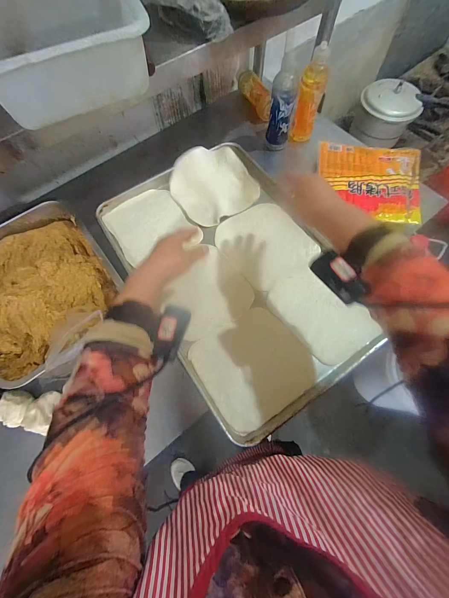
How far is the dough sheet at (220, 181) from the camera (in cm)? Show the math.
Edges: (187, 151), (234, 215)
True span ~ 19.0 cm
Apparent span = sqrt((234 - 187)**2 + (215 - 151)**2) = 79 px
Focal length ~ 250 px
Distance = focal length * true span / apparent span = 250 * 19.0 / 79 = 60.1 cm
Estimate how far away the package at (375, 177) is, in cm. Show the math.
Edges: (317, 170), (420, 170)
True span ~ 28.7 cm
Apparent span = 420 - 317 = 103 px
Distance = focal length * true span / apparent span = 250 * 28.7 / 103 = 69.7 cm
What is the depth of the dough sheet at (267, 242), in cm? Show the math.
Edges: (238, 214), (290, 272)
True span ~ 17.6 cm
Apparent span = sqrt((290 - 238)**2 + (272 - 214)**2) = 78 px
Distance = focal length * true span / apparent span = 250 * 17.6 / 78 = 56.4 cm
